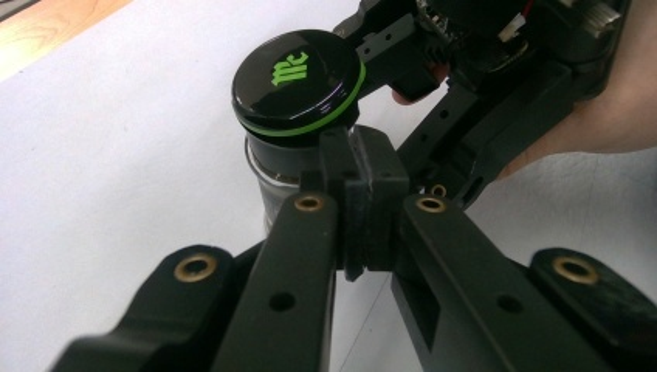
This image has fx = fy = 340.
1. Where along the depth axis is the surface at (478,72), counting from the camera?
10.4 centimetres.
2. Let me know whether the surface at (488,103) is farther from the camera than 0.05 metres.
yes
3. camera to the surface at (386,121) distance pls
Somewhere near 23.8 centimetres.
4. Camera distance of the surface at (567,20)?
8.9 centimetres or so.
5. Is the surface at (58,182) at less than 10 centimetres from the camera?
no
